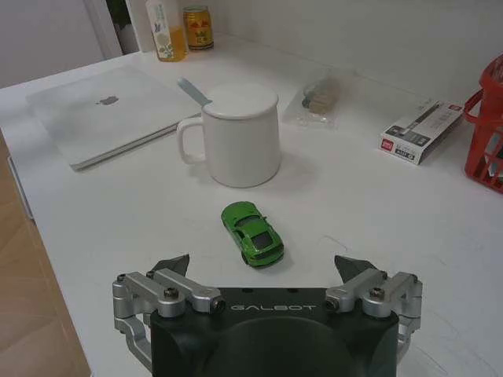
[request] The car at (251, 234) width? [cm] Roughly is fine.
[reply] 4 centimetres
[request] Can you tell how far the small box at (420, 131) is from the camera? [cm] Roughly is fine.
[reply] 40 centimetres
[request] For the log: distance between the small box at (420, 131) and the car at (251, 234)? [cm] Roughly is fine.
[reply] 28 centimetres
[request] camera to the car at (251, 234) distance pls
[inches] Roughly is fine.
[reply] 11 inches
